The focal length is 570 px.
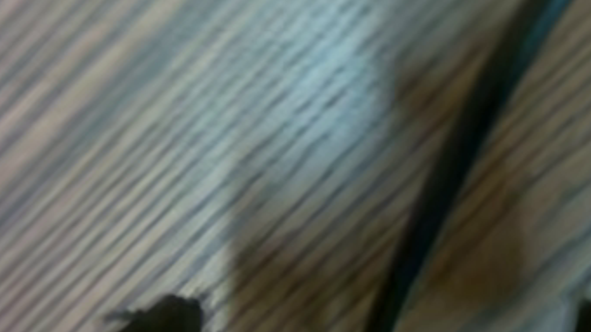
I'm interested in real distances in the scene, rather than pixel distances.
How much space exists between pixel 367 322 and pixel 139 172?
59 millimetres

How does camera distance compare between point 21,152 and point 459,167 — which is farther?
point 21,152

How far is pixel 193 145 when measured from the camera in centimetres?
12.6

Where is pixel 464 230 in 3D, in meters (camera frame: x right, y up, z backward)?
(0.035, -0.013, -0.113)

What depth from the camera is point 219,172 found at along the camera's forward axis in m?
0.125

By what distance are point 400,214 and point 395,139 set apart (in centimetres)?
1.6

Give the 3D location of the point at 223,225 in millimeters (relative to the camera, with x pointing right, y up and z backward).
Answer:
(-15, -12, -127)

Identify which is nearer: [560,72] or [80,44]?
[560,72]

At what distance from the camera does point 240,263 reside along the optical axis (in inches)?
5.00

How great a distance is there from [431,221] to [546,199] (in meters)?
0.024

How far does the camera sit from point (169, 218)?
0.130 m

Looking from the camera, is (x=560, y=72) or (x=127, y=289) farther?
(x=127, y=289)

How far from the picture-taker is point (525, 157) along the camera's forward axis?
107 millimetres

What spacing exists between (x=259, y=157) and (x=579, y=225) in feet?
0.220

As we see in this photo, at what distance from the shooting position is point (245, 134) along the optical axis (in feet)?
0.402

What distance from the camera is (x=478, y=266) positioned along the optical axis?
113 mm

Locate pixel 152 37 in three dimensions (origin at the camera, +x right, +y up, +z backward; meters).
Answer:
(-0.030, 0.028, -0.125)

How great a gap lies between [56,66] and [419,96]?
0.080 m

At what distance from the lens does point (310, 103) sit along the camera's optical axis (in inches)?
4.64

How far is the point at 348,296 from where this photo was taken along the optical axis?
0.121m
